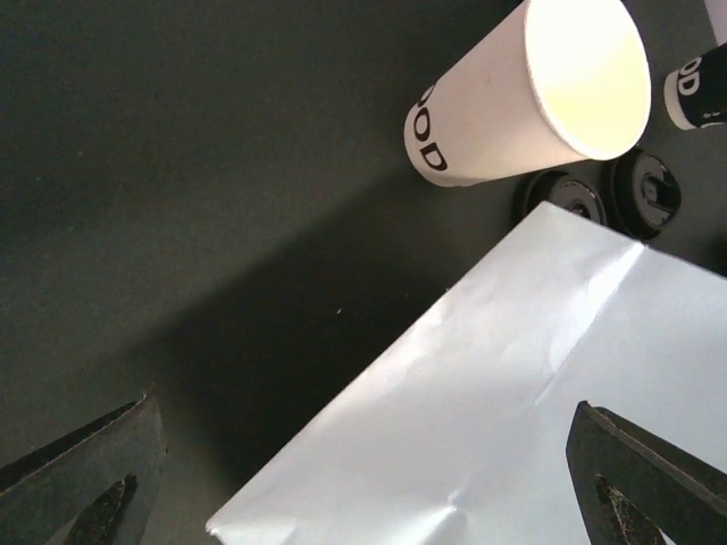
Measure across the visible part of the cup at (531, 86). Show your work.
Actual size: about 12.4 cm
Endpoints: (411, 109), (646, 65)
Size in pixels = sqrt((646 - 411)^2 + (109 - 65)^2) = 239 px
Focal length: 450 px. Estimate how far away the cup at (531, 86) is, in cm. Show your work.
Depth = focal length * actual size / size in pixels = 450 * 12.4 / 239 = 23.3 cm
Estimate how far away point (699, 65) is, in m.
0.418
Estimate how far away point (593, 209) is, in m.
0.341
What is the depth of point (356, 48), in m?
0.270
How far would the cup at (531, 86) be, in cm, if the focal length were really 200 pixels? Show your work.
Depth = focal length * actual size / size in pixels = 200 * 12.4 / 239 = 10.4 cm
